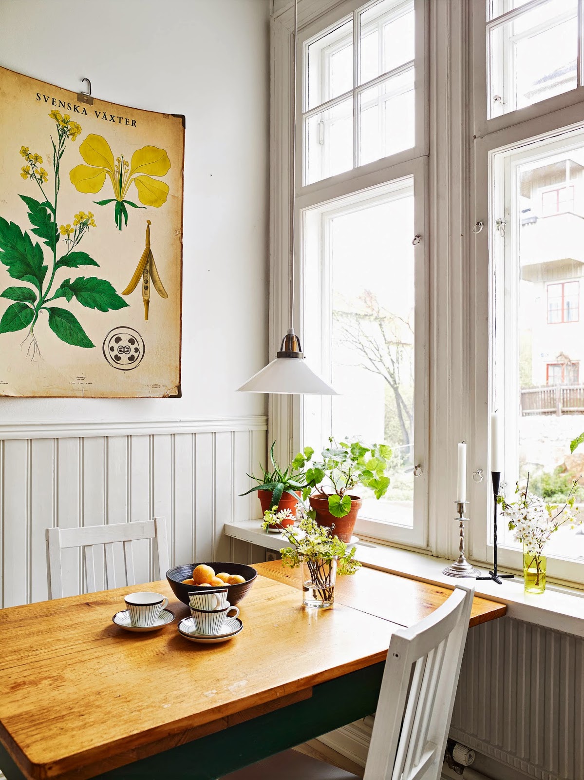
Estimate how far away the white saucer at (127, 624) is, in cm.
152.5
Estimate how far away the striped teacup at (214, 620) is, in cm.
142.7
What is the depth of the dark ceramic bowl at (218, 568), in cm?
164.9
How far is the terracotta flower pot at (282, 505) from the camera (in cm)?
243.0
